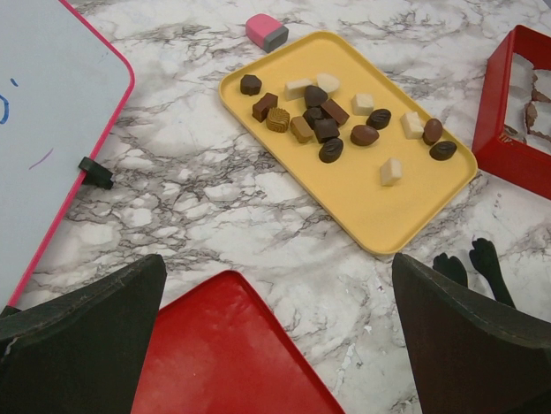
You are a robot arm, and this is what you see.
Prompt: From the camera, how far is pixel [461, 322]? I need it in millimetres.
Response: Roughly 86 mm from the viewpoint.

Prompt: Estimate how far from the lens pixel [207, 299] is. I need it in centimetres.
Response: The camera is 37.6 cm from pixel [207, 299].

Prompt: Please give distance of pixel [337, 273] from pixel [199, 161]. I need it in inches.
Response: Straight line: 8.0 in.

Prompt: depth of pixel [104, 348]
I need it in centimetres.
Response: I'd say 10.3 cm.

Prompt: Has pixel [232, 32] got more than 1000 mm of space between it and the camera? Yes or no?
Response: No.

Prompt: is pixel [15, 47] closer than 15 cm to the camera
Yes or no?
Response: No.

